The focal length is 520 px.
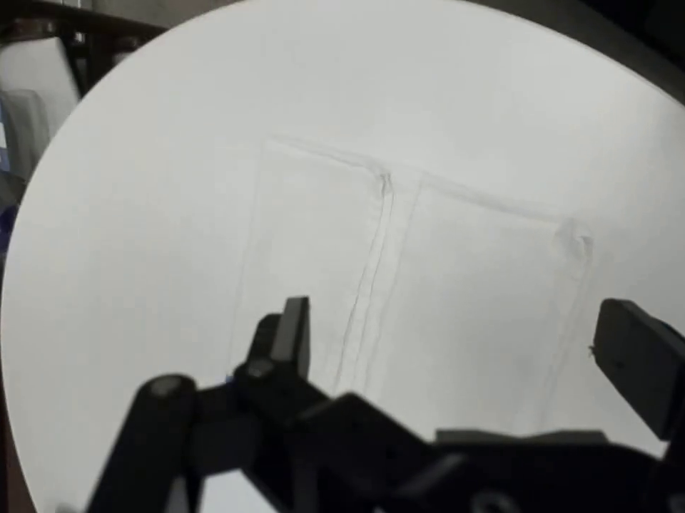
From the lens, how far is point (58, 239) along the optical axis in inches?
24.53

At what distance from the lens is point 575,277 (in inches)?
15.21

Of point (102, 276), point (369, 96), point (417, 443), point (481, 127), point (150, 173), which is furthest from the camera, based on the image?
point (102, 276)

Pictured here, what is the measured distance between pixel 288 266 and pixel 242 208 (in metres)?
0.072

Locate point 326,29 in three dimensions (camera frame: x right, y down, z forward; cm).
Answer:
(-1.3, -18.9, 43.5)

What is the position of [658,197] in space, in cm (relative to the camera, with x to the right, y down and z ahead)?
(21.6, -4.1, 35.3)

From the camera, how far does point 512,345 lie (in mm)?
416

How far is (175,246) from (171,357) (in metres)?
0.127

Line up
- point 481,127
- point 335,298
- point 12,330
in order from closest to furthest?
point 481,127 < point 335,298 < point 12,330

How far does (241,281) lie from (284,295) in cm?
5.0

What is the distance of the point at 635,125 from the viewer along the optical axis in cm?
35.1

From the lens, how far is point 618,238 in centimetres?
36.9

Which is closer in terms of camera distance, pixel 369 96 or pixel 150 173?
pixel 369 96

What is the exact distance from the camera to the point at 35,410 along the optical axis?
0.705 meters

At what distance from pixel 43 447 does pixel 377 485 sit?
0.787 meters

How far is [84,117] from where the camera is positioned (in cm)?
56.8

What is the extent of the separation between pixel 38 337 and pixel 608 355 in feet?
2.303

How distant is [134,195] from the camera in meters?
0.557

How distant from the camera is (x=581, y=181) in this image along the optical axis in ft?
1.220

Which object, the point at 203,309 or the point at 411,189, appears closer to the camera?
the point at 411,189

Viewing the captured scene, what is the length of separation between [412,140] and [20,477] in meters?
0.949

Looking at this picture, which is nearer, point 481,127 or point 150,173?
point 481,127

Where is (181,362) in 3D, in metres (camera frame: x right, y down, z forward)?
(-0.175, 0.115, 0.573)
